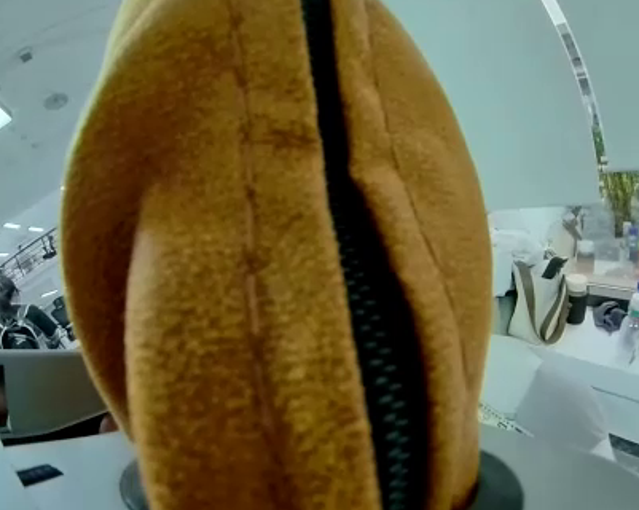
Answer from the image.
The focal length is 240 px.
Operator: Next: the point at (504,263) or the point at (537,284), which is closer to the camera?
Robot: the point at (537,284)
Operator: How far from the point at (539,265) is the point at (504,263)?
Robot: approximately 4.2 in
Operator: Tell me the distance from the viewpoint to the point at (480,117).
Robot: approximately 26.9 in
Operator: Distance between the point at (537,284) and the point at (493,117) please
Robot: approximately 21.5 in
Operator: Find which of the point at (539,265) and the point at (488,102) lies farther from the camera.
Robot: the point at (488,102)
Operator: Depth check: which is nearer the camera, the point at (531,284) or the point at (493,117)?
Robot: the point at (531,284)
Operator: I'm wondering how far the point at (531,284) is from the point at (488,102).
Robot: approximately 23.2 in
